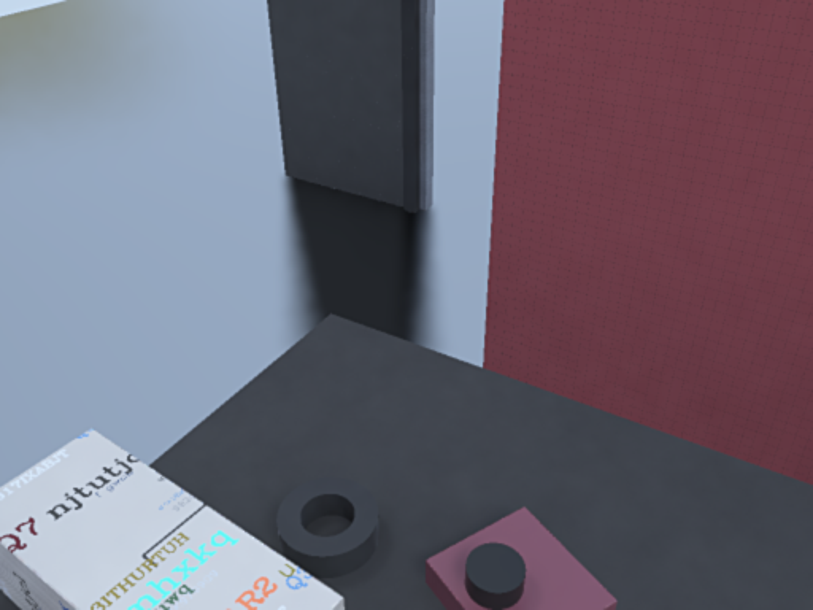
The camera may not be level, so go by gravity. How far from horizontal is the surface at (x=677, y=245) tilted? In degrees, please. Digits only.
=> 90
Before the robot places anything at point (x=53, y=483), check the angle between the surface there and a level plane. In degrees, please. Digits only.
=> 0
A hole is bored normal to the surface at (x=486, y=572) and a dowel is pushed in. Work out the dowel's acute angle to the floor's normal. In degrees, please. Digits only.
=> 0
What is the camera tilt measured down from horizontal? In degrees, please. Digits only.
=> 34
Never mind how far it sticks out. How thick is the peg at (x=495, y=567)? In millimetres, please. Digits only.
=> 31
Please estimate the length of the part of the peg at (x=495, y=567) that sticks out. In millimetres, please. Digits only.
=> 14
